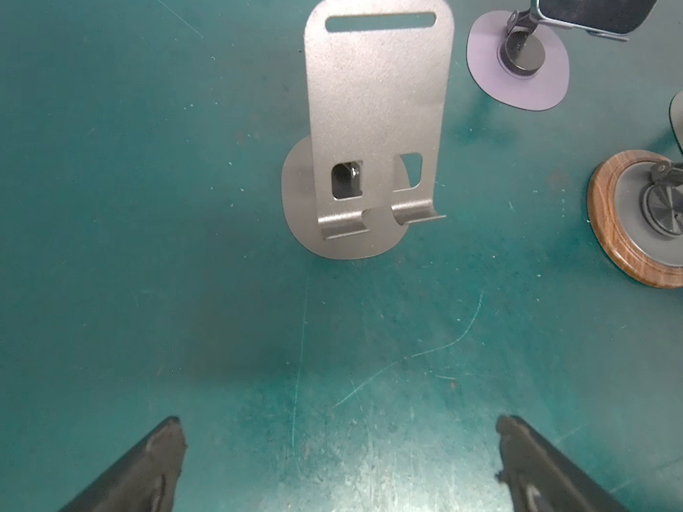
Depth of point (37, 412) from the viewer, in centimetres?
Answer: It's about 15.9 centimetres away.
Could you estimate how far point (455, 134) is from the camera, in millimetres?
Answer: Roughly 228 millimetres.
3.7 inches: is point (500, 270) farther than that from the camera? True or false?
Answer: True
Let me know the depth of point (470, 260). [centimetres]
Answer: Somewhere near 20.7 centimetres.
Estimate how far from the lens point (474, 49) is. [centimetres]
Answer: I'd estimate 24.7 centimetres.
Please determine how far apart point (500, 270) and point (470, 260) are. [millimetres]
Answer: 20 millimetres
